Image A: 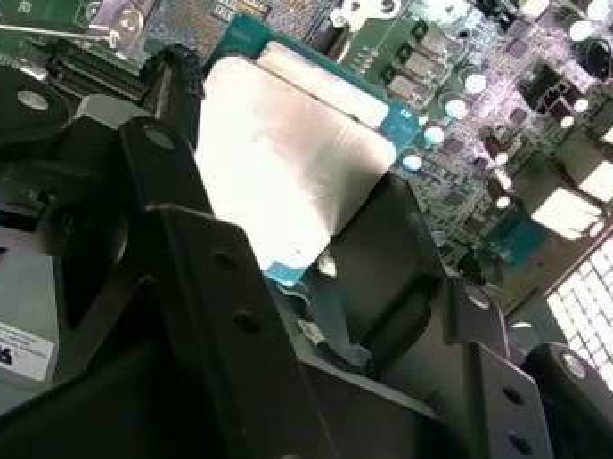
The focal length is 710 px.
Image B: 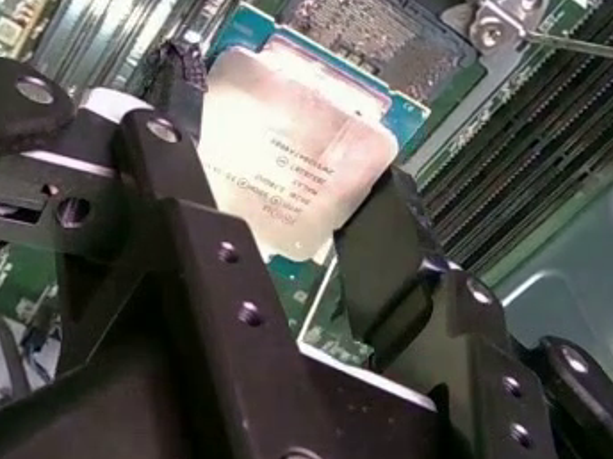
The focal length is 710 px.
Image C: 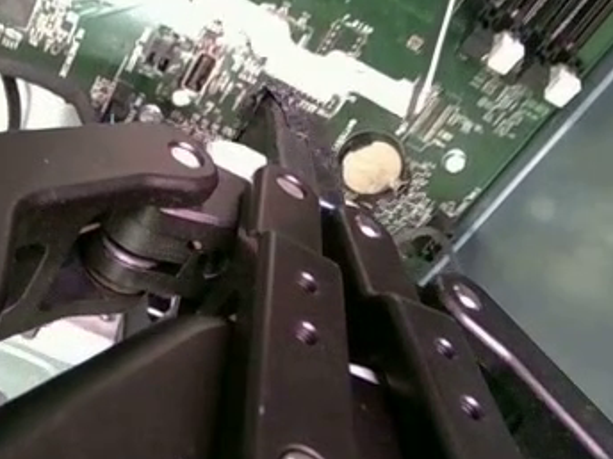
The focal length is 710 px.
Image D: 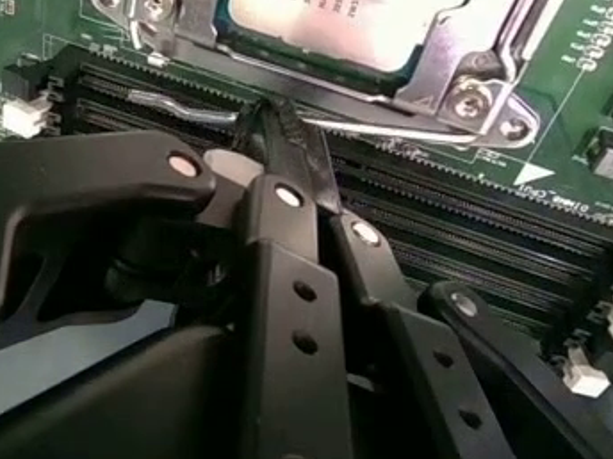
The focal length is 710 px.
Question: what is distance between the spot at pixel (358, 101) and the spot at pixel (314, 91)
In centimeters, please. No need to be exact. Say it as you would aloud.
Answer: one centimetre

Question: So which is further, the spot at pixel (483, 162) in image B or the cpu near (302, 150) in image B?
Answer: the spot at pixel (483, 162) in image B

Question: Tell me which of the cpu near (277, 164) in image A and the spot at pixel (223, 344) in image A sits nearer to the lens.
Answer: the spot at pixel (223, 344) in image A

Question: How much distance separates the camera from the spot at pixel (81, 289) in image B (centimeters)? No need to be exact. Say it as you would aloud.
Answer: eleven centimetres

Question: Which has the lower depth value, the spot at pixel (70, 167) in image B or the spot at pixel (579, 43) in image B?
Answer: the spot at pixel (70, 167) in image B

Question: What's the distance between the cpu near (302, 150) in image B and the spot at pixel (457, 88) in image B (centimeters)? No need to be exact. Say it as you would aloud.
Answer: seven centimetres

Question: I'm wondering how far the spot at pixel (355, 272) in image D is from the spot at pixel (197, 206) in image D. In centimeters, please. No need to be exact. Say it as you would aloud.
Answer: three centimetres

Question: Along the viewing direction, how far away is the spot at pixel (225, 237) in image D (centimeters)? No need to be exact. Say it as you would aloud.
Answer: twelve centimetres

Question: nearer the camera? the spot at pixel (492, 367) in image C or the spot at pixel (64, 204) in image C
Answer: the spot at pixel (64, 204) in image C

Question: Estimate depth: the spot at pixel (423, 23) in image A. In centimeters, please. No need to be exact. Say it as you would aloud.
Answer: twenty-seven centimetres

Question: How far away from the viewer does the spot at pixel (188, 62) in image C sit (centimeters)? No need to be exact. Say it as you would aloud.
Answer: twenty-two centimetres

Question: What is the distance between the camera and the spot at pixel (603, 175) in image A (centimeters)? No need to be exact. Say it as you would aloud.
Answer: twenty-eight centimetres

